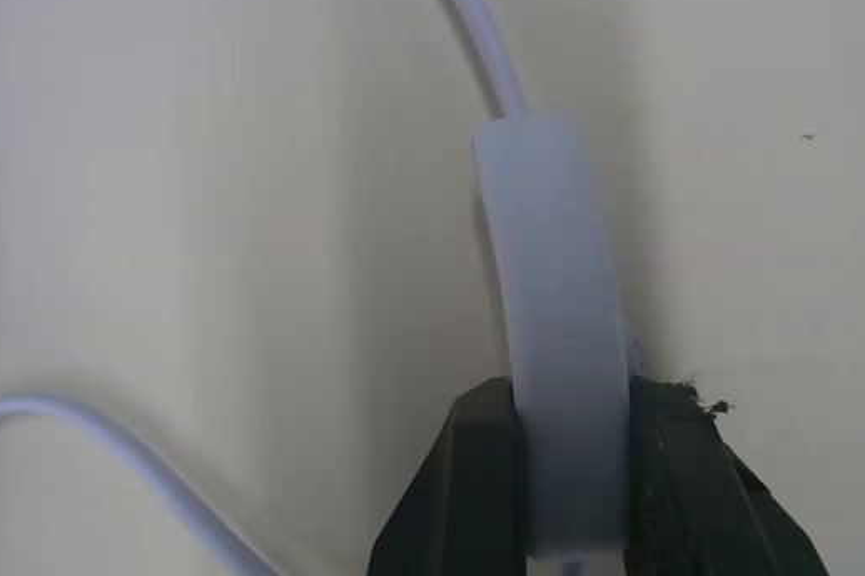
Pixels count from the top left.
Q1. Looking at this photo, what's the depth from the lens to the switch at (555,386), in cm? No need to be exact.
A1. 8

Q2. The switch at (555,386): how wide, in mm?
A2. 15

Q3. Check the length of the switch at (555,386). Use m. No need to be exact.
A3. 0.06

